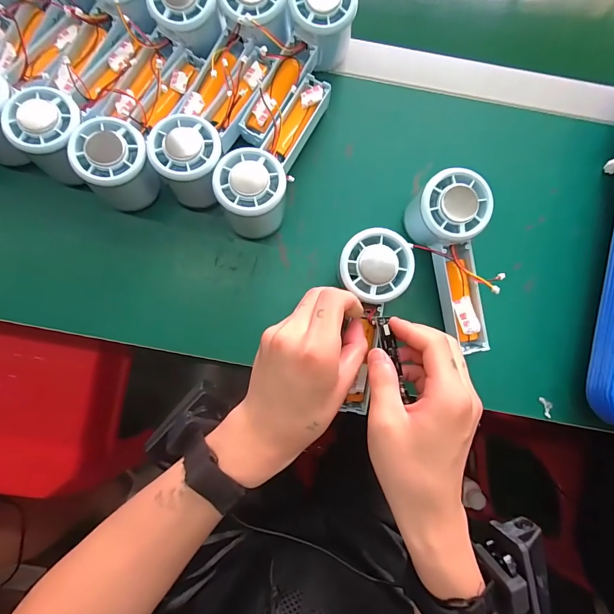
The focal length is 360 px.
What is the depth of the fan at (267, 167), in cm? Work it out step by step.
Edges: (309, 74), (244, 238)
True size ≈ 15.4 cm
Apparent size = √((309 − 244)² + (238 − 74)²) = 176 px
Depth = focal length × true size / apparent size = 360 × 15.4 / 176 = 31.5 cm
